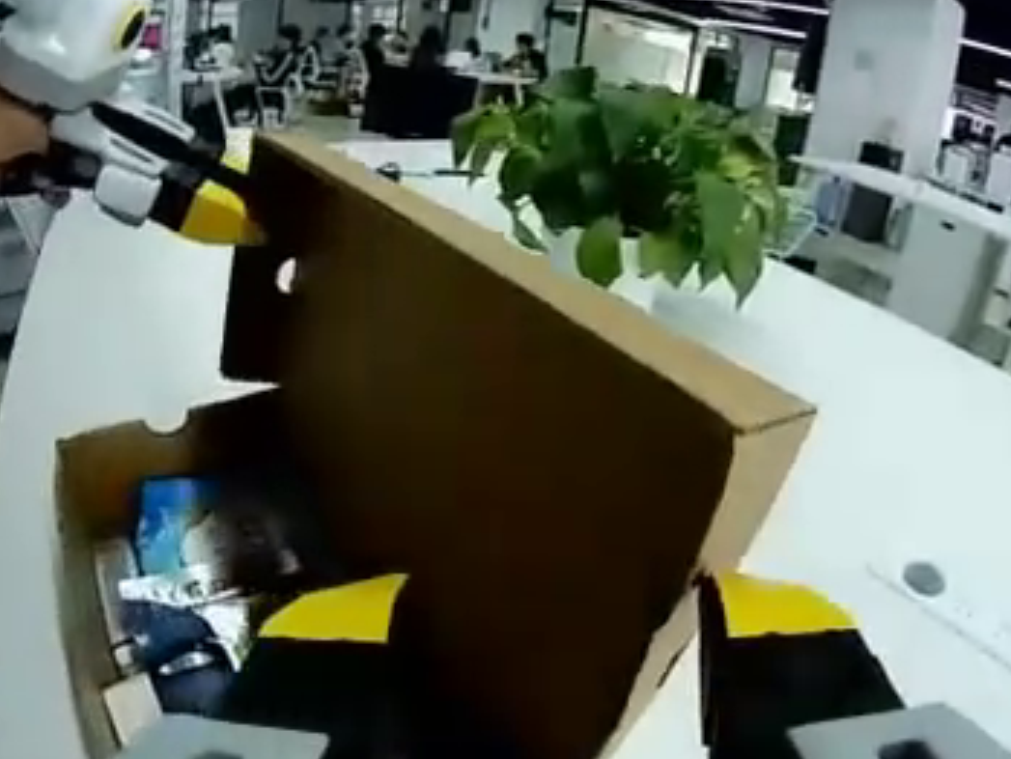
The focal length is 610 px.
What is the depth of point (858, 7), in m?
4.57
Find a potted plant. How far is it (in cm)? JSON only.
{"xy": [656, 178], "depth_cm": 57.9}
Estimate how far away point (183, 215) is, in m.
0.25
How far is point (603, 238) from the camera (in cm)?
55.4
